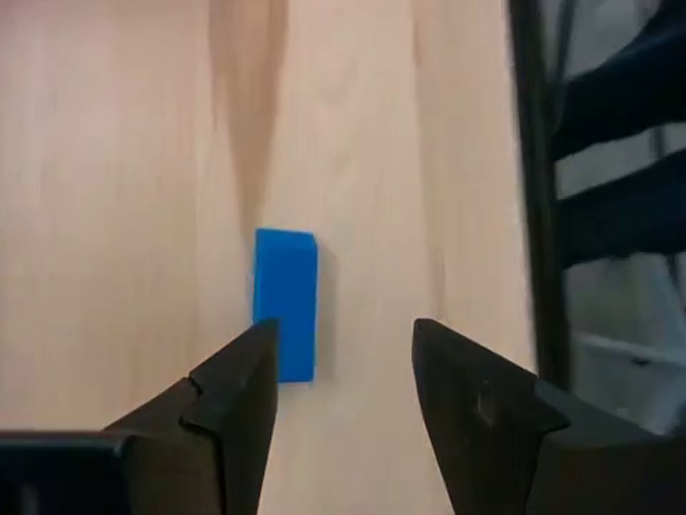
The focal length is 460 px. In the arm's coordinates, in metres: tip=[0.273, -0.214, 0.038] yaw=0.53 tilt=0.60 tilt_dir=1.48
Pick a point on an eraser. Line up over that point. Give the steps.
Eraser: pixel (285, 303)
Spot straight below the gripper: (305, 338)
Gap right in the image ~ -0.007 m
Gap up in the image ~ 0.010 m
Image right, in the arm's axes = (cos(yaw), sin(yaw)) = (cos(0.53), sin(0.53)) = (0.863, 0.506)
Image up, in the arm's axes = (-sin(yaw), cos(yaw)) = (-0.506, 0.863)
Move = gap right * image right + gap up * image up = -0.007 * (0.863, 0.506) + 0.010 * (-0.506, 0.863) = (-0.011, 0.005) m
Goal = tip + move = (0.273, -0.214) + (-0.011, 0.005) = (0.262, -0.209) m
Distance to move = sqrt((-0.011)**2 + 0.005**2) = 0.012 m
Lined up before moving (within 0.02 m)? 0.012 < 0.02, so yes
